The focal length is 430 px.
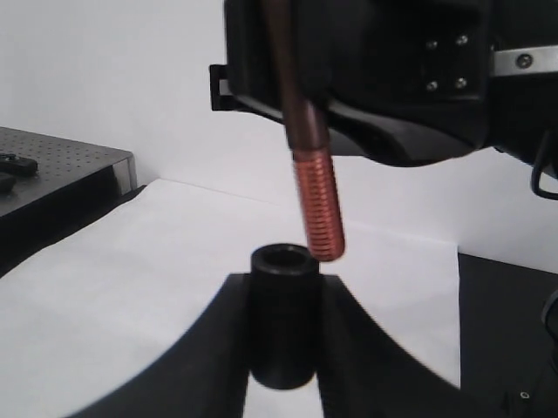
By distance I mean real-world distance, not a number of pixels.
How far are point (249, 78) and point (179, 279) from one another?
0.520 m

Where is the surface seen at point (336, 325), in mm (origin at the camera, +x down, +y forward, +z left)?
(28, 88, -11)

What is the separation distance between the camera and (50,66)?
2.626ft

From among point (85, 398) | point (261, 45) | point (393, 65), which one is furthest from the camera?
point (85, 398)

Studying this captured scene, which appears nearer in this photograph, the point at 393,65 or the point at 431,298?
the point at 393,65

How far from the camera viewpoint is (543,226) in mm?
634

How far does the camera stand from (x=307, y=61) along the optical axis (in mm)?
95

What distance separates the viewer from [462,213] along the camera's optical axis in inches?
26.22

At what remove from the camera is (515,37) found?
13.6 cm

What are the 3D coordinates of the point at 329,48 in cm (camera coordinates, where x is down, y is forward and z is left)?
(-3.3, 9.9, -1.1)

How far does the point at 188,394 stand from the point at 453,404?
38 millimetres

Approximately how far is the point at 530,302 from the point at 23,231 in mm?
723

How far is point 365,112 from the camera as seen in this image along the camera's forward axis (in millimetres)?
120

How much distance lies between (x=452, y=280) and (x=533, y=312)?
4.06 inches

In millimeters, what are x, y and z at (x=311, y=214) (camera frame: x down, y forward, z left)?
(6, 101, -8)

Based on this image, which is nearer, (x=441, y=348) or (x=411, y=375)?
(x=411, y=375)

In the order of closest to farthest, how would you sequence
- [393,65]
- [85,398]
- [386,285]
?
[393,65] → [85,398] → [386,285]

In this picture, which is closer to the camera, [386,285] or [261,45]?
[261,45]

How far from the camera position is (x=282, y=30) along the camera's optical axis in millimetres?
93

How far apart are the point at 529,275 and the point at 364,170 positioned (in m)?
0.289

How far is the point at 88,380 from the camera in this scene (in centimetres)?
44.0

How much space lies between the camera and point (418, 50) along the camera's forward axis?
12.8 cm

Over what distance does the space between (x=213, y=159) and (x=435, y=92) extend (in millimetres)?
654
